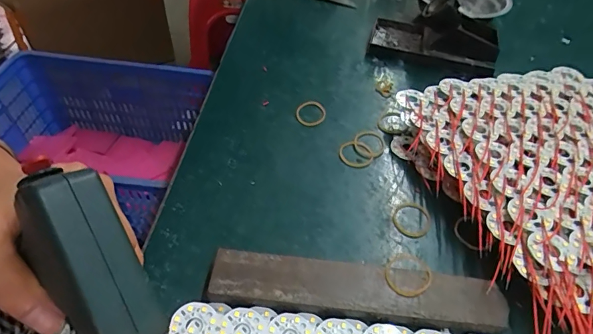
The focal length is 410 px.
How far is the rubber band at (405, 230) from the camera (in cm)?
33.9
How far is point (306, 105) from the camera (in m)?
0.414
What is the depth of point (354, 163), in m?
0.378
